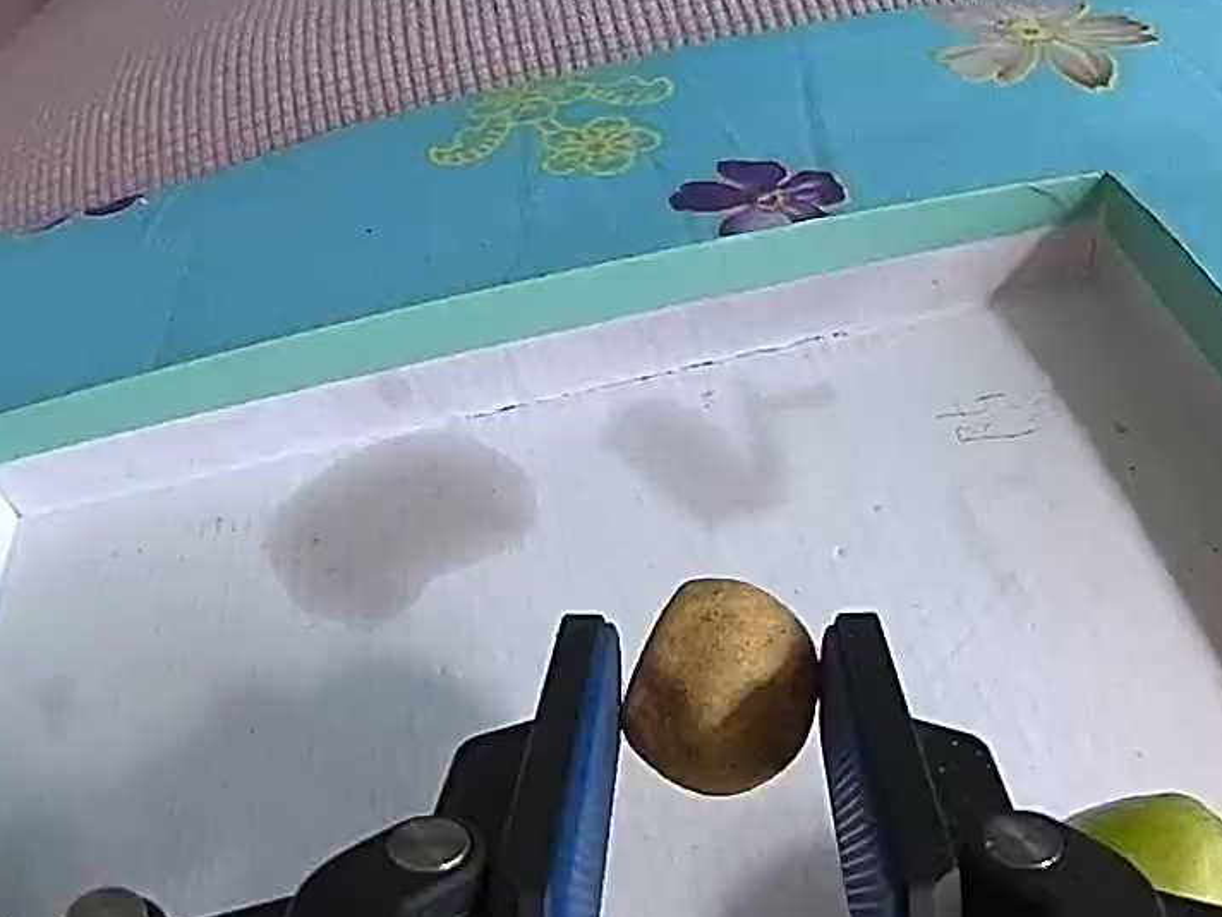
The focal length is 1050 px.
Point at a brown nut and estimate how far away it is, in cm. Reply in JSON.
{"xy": [723, 686], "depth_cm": 11.6}
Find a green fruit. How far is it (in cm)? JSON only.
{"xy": [1178, 854], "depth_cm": 11.5}
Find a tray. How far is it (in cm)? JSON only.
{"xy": [1056, 512], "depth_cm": 20.1}
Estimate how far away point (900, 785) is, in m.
0.089
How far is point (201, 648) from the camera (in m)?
0.198
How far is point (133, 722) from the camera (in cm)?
18.5
